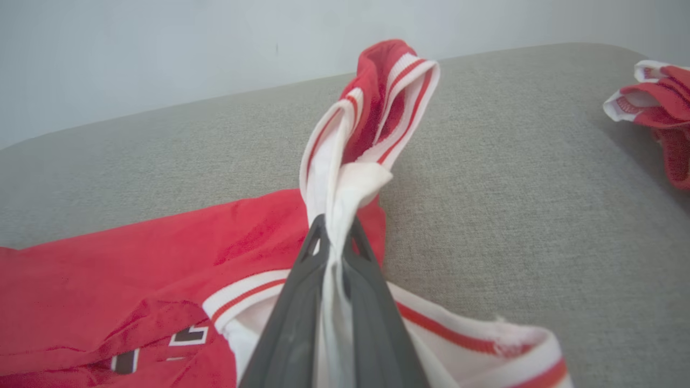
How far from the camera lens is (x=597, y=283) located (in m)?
0.128

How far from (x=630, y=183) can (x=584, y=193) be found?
0.033m

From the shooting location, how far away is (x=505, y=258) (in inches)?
5.59

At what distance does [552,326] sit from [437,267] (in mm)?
57

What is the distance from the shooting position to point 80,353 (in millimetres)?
134

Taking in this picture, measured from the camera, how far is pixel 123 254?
0.572 feet

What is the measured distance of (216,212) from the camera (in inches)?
7.17

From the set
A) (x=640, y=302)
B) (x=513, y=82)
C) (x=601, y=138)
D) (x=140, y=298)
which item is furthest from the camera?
(x=513, y=82)

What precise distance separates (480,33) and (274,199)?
1.544 ft

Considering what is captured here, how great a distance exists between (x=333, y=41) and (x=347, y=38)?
0.081ft

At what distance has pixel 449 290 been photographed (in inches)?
5.39

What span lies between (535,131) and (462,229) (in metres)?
0.113

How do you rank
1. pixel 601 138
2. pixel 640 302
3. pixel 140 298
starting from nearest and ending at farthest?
pixel 640 302 < pixel 140 298 < pixel 601 138

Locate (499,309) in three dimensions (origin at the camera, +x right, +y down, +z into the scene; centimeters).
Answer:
(7.5, 4.6, 12.8)

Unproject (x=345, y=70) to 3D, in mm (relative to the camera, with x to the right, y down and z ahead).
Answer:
(-1, -267, 486)

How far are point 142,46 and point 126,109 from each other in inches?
6.17

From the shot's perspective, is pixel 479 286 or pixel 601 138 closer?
pixel 479 286

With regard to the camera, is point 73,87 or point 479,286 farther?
point 73,87

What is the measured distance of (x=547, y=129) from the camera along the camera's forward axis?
0.198 m

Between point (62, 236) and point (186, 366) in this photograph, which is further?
point (62, 236)

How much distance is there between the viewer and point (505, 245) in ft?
0.479

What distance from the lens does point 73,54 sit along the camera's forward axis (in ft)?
1.561

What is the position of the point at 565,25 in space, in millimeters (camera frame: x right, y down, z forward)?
(359, -311, 413)
